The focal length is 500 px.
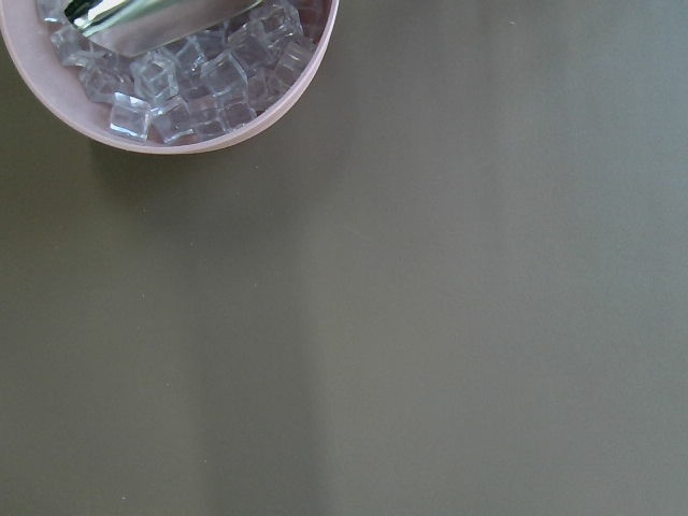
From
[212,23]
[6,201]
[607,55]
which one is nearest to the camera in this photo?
[212,23]

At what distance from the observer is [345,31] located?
360 mm

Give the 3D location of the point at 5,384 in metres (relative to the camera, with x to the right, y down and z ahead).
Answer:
(-0.260, 0.098, 0.379)

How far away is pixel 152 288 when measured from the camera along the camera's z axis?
0.372m

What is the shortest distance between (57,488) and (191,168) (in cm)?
26.6

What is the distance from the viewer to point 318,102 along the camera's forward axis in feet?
1.189

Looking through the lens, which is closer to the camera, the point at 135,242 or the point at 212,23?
the point at 212,23

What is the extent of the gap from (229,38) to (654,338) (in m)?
0.354

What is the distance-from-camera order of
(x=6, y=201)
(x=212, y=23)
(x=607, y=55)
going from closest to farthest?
(x=212, y=23), (x=607, y=55), (x=6, y=201)

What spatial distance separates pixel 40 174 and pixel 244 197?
0.157 meters

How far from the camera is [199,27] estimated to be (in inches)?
11.37

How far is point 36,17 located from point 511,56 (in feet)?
1.012

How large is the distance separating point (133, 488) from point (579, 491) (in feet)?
1.087

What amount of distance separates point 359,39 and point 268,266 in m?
0.178

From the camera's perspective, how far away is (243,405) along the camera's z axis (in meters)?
0.371

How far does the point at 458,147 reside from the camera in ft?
1.175

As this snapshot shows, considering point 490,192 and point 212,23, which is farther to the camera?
point 490,192

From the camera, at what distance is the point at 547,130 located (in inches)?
13.97

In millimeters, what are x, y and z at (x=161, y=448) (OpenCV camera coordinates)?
(-138, 145, 374)

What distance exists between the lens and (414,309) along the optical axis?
0.363 meters

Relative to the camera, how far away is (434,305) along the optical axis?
1.187 feet

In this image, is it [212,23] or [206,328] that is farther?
[206,328]

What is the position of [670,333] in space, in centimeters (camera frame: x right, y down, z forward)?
(23.2, 5.5, 35.4)
